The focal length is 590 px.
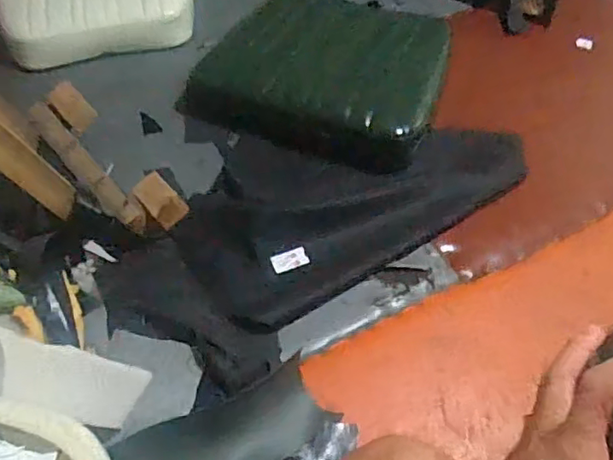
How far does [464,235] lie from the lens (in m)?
1.013

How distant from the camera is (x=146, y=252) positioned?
923 millimetres

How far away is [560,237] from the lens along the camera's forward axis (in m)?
1.020

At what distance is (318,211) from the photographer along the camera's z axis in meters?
1.054

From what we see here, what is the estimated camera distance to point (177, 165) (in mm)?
1117

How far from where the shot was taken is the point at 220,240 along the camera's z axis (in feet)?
3.240

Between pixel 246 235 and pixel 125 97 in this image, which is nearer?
pixel 246 235

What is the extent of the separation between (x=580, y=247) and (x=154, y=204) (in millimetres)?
700

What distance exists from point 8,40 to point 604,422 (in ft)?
4.771

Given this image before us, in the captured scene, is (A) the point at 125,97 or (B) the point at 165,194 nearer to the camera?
(B) the point at 165,194

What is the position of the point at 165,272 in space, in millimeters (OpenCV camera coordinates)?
(-220, 65, 904)

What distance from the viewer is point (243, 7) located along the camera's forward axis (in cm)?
152.0

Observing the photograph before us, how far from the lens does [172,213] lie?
0.891 metres

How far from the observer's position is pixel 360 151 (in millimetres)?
1098

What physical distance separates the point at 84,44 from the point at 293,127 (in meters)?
0.577

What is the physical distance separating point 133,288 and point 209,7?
938 mm

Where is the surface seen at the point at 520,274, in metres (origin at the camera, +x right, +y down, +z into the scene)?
(0.351, 0.071, 0.987)

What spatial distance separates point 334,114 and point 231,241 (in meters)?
0.327

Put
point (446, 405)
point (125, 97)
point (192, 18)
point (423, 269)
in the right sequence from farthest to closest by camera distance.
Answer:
1. point (192, 18)
2. point (125, 97)
3. point (423, 269)
4. point (446, 405)

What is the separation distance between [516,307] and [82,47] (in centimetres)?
108.6

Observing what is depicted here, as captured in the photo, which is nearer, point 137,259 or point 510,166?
point 137,259

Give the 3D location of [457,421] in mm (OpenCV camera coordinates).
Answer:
(203, 259, 817)

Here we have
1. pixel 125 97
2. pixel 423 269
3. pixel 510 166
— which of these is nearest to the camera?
pixel 423 269
